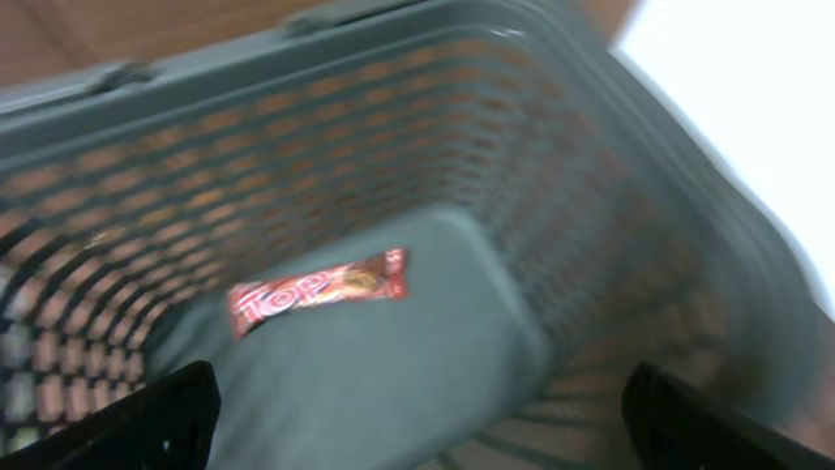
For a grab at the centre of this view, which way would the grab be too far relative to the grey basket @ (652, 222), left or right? Left
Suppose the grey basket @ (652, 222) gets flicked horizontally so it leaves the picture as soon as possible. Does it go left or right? Right
